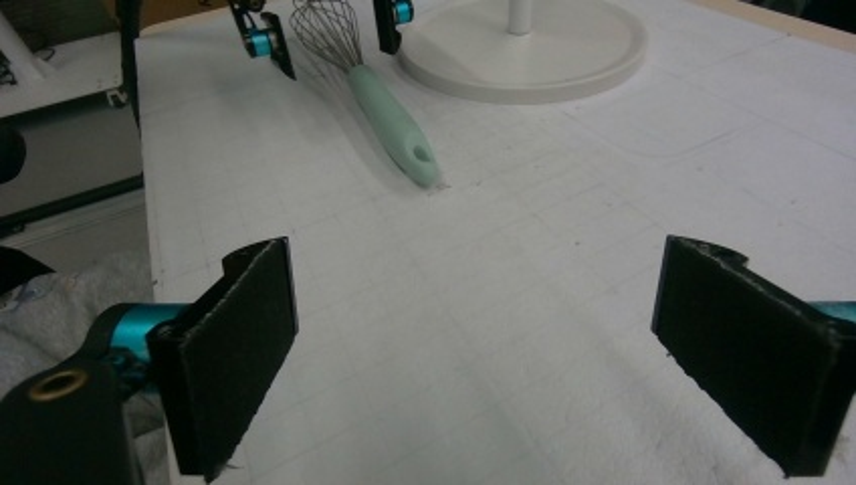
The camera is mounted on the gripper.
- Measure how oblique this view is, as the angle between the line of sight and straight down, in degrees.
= 44
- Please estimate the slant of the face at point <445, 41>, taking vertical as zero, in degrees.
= 89
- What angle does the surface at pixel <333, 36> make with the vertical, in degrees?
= 89
